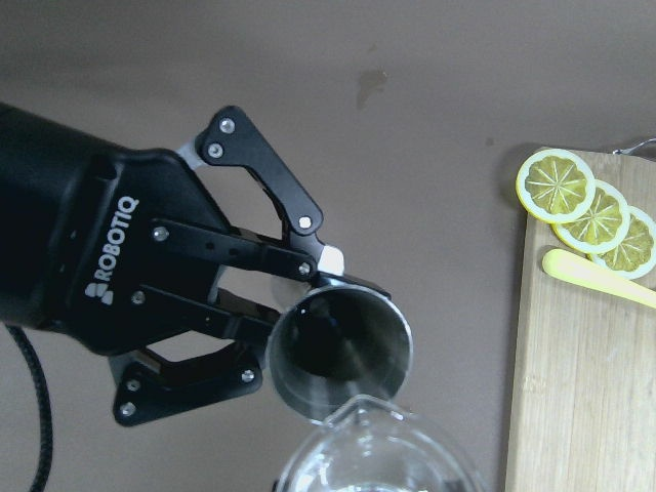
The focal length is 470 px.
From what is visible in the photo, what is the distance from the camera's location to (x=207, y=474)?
37.3 centimetres

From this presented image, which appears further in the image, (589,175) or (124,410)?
(589,175)

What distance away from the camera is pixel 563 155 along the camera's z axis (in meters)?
0.367

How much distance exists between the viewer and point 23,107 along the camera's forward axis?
0.383 metres

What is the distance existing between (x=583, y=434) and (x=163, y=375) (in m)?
0.326

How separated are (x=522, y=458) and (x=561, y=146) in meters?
0.251

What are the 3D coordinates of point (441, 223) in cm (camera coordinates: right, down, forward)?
(9.1, -1.7, 38.6)

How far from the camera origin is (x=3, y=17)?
38.6cm

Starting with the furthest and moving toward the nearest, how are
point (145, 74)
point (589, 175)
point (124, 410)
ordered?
point (145, 74) > point (589, 175) > point (124, 410)

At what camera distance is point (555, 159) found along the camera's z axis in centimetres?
36.7

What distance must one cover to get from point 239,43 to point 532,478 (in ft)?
1.359

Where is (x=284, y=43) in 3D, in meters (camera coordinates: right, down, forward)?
(-0.037, -0.166, 0.390)

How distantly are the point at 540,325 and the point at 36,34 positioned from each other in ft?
1.531

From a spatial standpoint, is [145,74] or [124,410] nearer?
[124,410]

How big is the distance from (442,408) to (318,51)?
0.307 meters

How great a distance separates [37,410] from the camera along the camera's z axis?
0.371 meters

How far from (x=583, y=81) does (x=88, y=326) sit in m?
0.407

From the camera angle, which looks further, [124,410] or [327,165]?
[327,165]

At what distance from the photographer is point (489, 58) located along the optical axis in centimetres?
39.3

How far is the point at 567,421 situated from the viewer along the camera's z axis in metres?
0.364

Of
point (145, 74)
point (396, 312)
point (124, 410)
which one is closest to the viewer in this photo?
point (396, 312)

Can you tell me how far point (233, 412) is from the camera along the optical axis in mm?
375

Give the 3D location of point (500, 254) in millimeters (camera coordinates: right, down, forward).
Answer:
(139, 8, 386)
